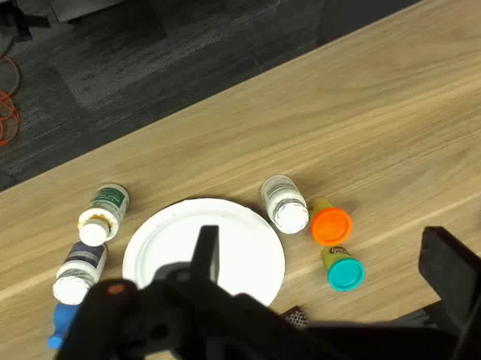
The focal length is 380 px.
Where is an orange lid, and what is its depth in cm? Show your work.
Position in the image: (332, 221)
Opposite edges: (310, 226), (352, 226)
Span in the image = 352 - 310 = 42 px
True span ≈ 5.4 cm
Distance = focal length * true span / span in the image = 380 * 5.4 / 42 = 48.9 cm
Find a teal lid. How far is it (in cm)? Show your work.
Position in the image: (345, 271)
Opposite edges: (333, 287), (358, 262)
Span in the image = sqrt((358 - 333)^2 + (287 - 262)^2) = 35 px
True span ≈ 4.9 cm
Distance = focal length * true span / span in the image = 380 * 4.9 / 35 = 53.2 cm
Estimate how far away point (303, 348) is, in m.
0.077
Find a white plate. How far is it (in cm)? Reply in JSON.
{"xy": [162, 243], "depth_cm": 49.3}
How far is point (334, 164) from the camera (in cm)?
49.9
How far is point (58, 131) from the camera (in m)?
1.470
